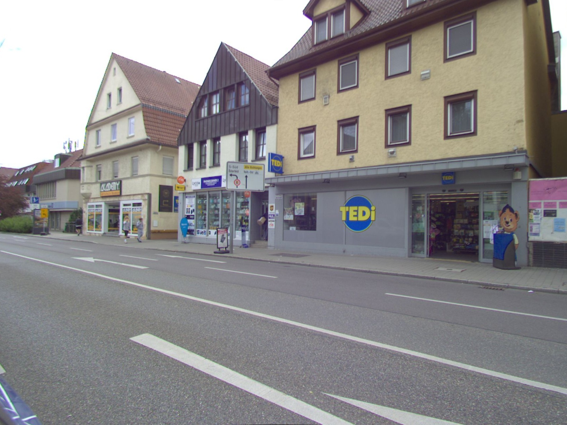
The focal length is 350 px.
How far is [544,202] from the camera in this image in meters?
10.7

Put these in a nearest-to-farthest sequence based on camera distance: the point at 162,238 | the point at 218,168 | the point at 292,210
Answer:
the point at 292,210 → the point at 218,168 → the point at 162,238

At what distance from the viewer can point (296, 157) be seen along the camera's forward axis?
1707cm

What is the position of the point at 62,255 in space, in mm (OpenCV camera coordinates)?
(-9408, 1788, 14985)

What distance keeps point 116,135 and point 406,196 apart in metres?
25.6

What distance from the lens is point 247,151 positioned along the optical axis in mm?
19853

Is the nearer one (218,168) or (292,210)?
(292,210)

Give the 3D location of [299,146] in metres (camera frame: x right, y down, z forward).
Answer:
(0.78, -3.08, 17.02)

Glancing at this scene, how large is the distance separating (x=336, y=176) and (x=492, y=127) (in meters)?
5.65

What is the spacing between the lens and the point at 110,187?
2997 centimetres

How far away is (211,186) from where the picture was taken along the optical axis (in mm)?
20997

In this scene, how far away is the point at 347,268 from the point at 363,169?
427 centimetres

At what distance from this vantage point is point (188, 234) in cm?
2284

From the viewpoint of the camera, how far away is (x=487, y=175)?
1156cm

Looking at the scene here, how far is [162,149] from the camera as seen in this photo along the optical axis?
26695 mm

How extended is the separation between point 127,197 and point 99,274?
20.6 meters

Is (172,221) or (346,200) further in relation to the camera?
(172,221)

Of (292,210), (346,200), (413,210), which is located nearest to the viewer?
(413,210)

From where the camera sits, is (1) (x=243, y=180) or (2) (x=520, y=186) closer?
(2) (x=520, y=186)

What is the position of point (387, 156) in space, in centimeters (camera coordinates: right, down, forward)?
(411, -214, 1397)

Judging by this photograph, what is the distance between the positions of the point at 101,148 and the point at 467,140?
30.2 meters

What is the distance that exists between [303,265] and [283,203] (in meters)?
5.73

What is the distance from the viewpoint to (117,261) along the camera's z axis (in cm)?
1284
